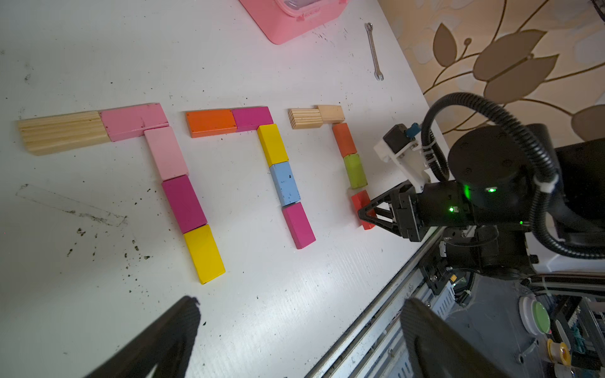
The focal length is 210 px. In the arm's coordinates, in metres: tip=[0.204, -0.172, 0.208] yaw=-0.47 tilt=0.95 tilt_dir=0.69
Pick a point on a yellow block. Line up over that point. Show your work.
Yellow block: at (198, 238)
Where the gripper would land: (223, 287)
Gap right in the image: about -0.036 m
Gap up in the image: about 0.051 m
Image right, in the arm's axes = (cos(yaw), sin(yaw)) = (cos(-0.47), sin(-0.47)) = (0.892, -0.453)
Image up, in the arm's axes = (-sin(yaw), cos(yaw)) = (0.453, 0.892)
Move = gap right * image right + gap up * image up = -0.036 * (0.892, -0.453) + 0.051 * (0.453, 0.892) = (-0.009, 0.062) m
Target = tip + move = (0.204, -0.172) + (-0.009, 0.062) = (0.195, -0.110) m
Distance to move = sqrt((-0.009)^2 + 0.062^2) = 0.063 m
Already lined up (within 0.02 m)? 0.063 >= 0.02, so no
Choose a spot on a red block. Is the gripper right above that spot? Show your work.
Red block: at (360, 200)
Where the gripper would land: (223, 287)
Gap right in the image: about 0.225 m
Gap up in the image: about 0.134 m
Image right, in the arm's axes = (cos(yaw), sin(yaw)) = (cos(-0.47), sin(-0.47)) = (0.892, -0.453)
Image up, in the arm's axes = (-sin(yaw), cos(yaw)) = (0.453, 0.892)
Move = gap right * image right + gap up * image up = 0.225 * (0.892, -0.453) + 0.134 * (0.453, 0.892) = (0.261, 0.018) m
Target = tip + move = (0.204, -0.172) + (0.261, 0.018) = (0.465, -0.154) m
Distance to move = sqrt(0.261^2 + 0.018^2) = 0.262 m
Lined up (within 0.02 m)? 0.262 >= 0.02, so no
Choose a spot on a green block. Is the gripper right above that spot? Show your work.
Green block: at (354, 166)
Where the gripper would land: (223, 287)
Gap right in the image: about 0.208 m
Gap up in the image: about 0.192 m
Image right, in the arm's axes = (cos(yaw), sin(yaw)) = (cos(-0.47), sin(-0.47)) = (0.892, -0.453)
Image up, in the arm's axes = (-sin(yaw), cos(yaw)) = (0.453, 0.892)
Move = gap right * image right + gap up * image up = 0.208 * (0.892, -0.453) + 0.192 * (0.453, 0.892) = (0.273, 0.077) m
Target = tip + move = (0.204, -0.172) + (0.273, 0.077) = (0.477, -0.095) m
Distance to move = sqrt(0.273^2 + 0.077^2) = 0.284 m
Lined up (within 0.02 m)? 0.284 >= 0.02, so no
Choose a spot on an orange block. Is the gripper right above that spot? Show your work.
Orange block: at (209, 122)
Where the gripper would land: (223, 287)
Gap right in the image: about -0.047 m
Gap up in the image: about 0.194 m
Image right, in the arm's axes = (cos(yaw), sin(yaw)) = (cos(-0.47), sin(-0.47)) = (0.892, -0.453)
Image up, in the arm's axes = (-sin(yaw), cos(yaw)) = (0.453, 0.892)
Move = gap right * image right + gap up * image up = -0.047 * (0.892, -0.453) + 0.194 * (0.453, 0.892) = (0.046, 0.194) m
Target = tip + move = (0.204, -0.172) + (0.046, 0.194) = (0.250, 0.022) m
Distance to move = sqrt(0.046^2 + 0.194^2) = 0.199 m
Lined up (within 0.02 m)? 0.199 >= 0.02, so no
